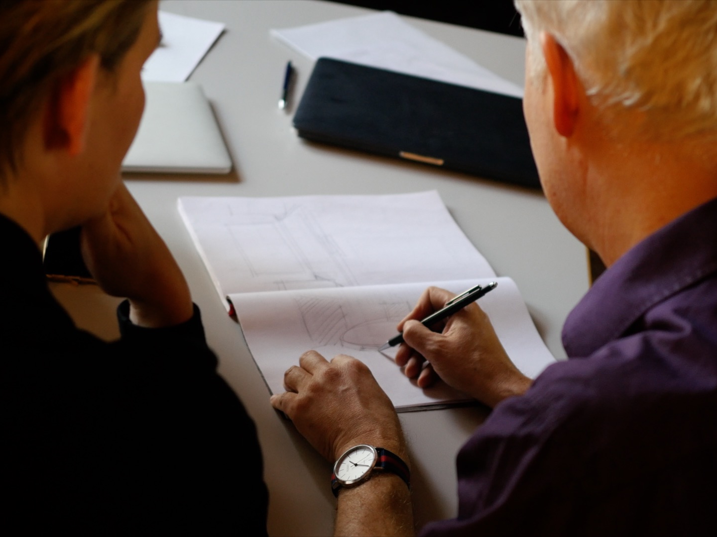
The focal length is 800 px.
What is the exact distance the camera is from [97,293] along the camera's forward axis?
3.38 feet

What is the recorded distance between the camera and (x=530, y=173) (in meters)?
1.45

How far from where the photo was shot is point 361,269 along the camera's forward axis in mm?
1177

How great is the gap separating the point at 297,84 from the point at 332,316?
0.70 metres

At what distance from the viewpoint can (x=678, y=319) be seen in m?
0.69

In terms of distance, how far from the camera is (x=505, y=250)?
1300 mm

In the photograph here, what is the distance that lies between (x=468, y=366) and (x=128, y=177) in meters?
0.62

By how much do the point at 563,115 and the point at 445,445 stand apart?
1.32 ft

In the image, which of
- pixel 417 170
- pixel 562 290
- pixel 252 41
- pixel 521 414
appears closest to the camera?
pixel 521 414

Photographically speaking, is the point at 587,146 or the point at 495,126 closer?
the point at 587,146

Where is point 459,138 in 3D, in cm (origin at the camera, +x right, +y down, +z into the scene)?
(19, -24, 149)

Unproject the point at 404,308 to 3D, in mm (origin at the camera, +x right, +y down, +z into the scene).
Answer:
(64, 55, 1112)

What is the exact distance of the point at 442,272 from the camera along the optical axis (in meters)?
1.22

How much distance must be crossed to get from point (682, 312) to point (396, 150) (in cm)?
81

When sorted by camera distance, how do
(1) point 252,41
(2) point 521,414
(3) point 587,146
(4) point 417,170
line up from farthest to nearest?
1. (1) point 252,41
2. (4) point 417,170
3. (3) point 587,146
4. (2) point 521,414

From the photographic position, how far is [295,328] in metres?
1.04

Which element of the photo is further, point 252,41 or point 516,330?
point 252,41

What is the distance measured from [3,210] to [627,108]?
56cm

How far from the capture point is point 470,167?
4.76 feet

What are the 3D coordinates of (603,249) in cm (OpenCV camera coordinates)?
(27, -2, 87)

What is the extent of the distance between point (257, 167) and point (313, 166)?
10cm

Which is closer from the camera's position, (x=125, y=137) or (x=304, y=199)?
(x=125, y=137)

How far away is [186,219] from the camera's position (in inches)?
47.0
